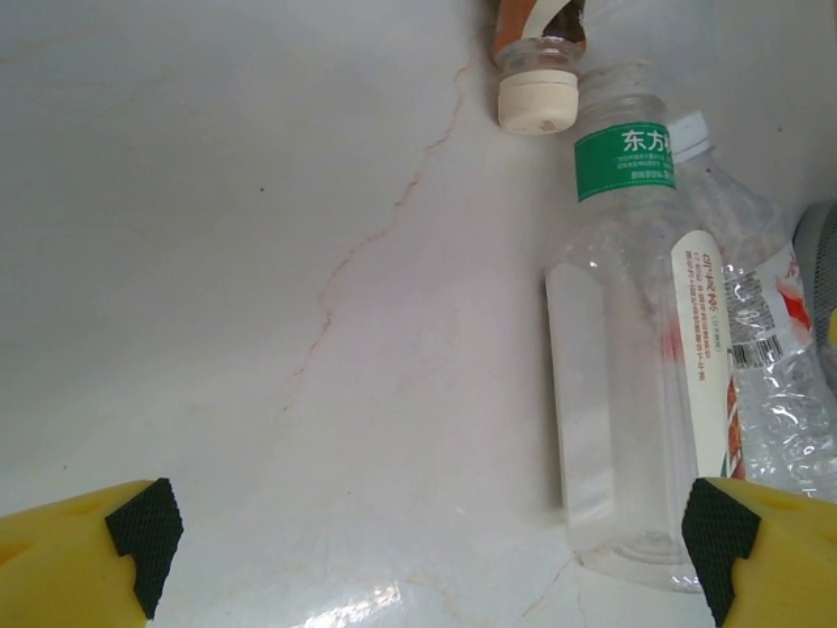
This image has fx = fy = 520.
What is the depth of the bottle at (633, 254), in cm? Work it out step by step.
Actual span ≈ 20.2 cm
Edge pixels: (618, 65), (660, 588)
Apparent span = √((660 − 618)² + (588 − 65)²) = 525 px
Distance from the camera = focal length × actual span / apparent span = 520 × 20.2 / 525 = 20.0 cm
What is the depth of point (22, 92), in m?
0.128
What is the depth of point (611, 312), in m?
0.194
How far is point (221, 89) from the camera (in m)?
0.156
